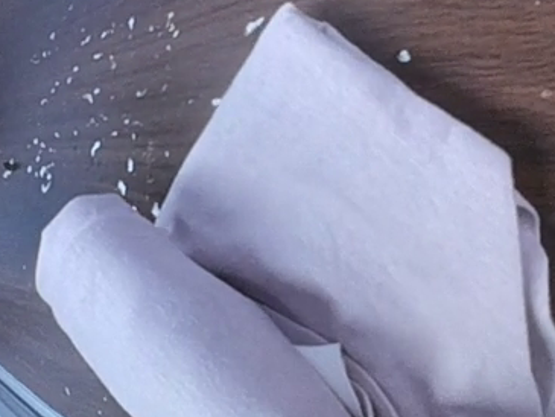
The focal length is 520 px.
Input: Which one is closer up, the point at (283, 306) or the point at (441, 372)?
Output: the point at (441, 372)
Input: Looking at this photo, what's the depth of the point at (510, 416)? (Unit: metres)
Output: Roughly 0.078 metres from the viewpoint.
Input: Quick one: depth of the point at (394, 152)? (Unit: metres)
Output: Roughly 0.091 metres.
